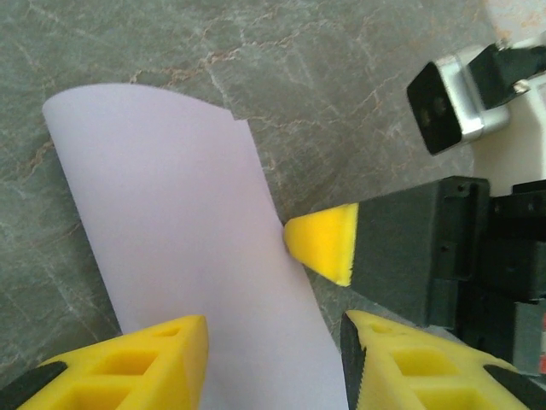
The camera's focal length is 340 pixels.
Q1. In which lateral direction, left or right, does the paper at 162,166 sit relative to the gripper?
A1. left

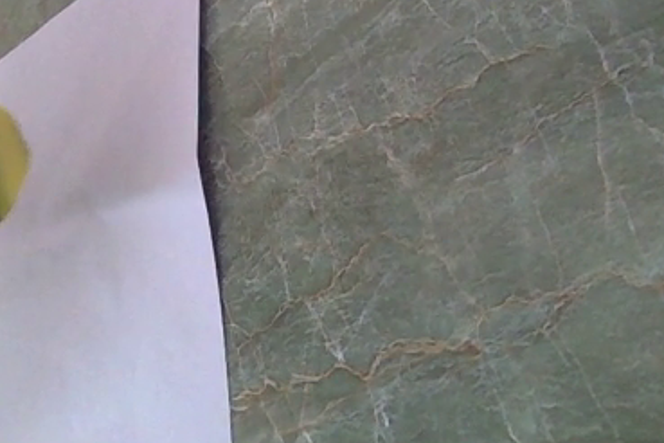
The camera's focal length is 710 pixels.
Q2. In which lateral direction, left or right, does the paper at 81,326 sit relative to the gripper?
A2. left

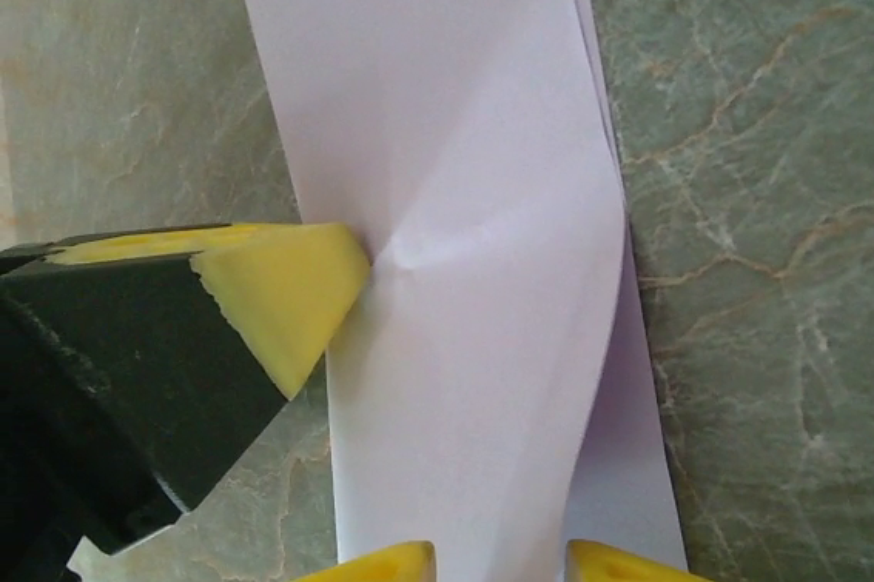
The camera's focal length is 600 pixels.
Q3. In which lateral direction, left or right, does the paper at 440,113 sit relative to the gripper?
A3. left

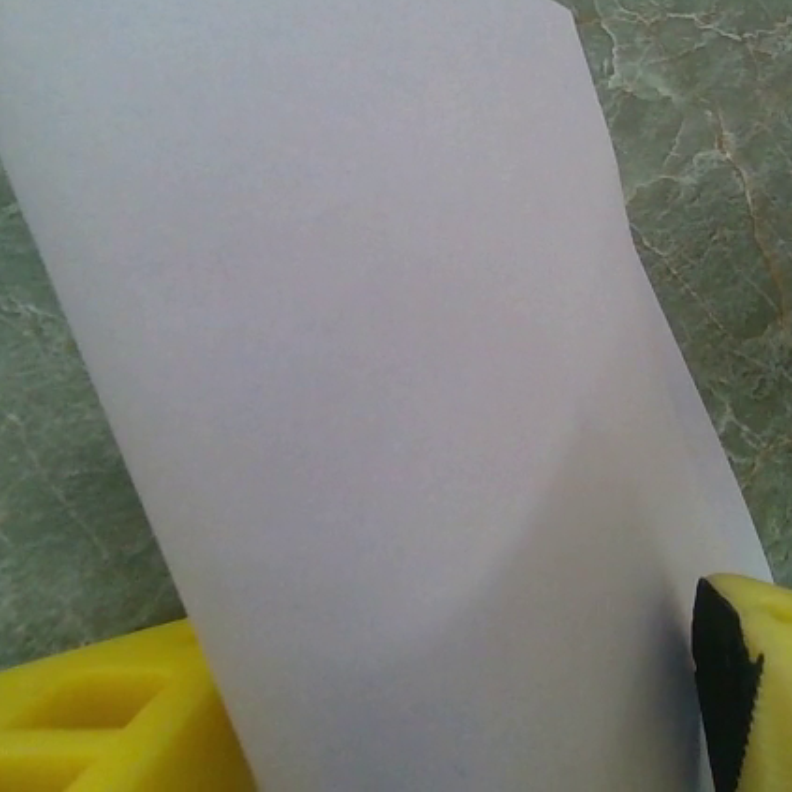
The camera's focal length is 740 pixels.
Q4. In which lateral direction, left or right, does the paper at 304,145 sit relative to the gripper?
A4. left

